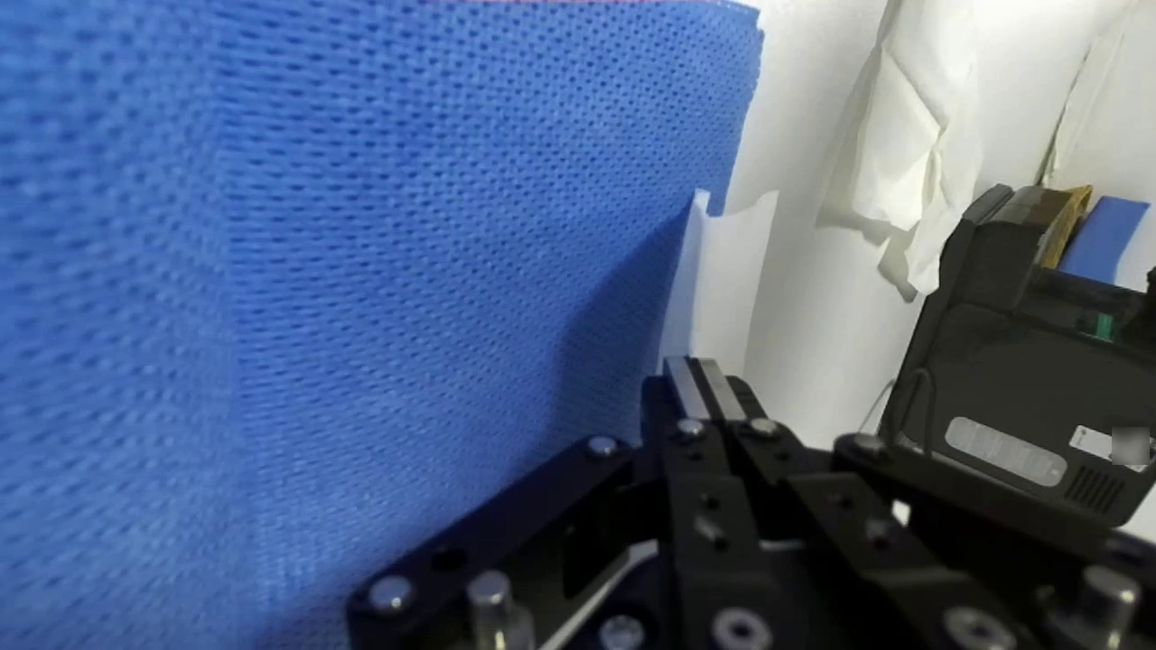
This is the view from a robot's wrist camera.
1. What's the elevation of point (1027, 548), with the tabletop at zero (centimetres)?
12.5 cm
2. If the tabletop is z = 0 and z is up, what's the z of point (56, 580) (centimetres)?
2.1 cm
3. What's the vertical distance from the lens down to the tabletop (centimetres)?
11.6 cm
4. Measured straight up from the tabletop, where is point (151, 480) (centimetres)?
1.5 cm
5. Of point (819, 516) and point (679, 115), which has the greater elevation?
Point (819, 516)
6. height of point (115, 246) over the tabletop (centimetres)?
1.5 cm
